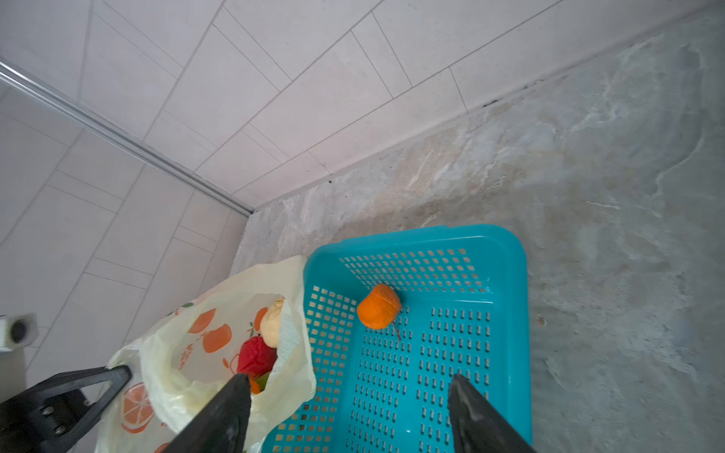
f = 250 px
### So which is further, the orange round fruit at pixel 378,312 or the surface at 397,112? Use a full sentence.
As for the orange round fruit at pixel 378,312 and the surface at 397,112, the farther away is the surface at 397,112.

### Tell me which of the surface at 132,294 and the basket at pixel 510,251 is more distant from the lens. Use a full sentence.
From the camera's viewpoint, the farther of the surface at 132,294 and the basket at pixel 510,251 is the surface at 132,294.

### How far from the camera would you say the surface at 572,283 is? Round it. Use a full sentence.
Measured from the camera, the surface at 572,283 is 25 cm away.

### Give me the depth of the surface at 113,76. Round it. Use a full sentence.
The surface at 113,76 is at a depth of 51 cm.

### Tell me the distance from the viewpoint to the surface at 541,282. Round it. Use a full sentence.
The camera's distance to the surface at 541,282 comes out to 27 cm.

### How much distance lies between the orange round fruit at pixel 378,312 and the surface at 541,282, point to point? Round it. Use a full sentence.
distance from the orange round fruit at pixel 378,312 to the surface at 541,282 is roughly 18 cm

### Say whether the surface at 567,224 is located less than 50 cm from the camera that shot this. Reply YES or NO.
YES

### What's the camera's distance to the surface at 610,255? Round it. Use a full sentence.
The scene depth at the surface at 610,255 is 24 cm.

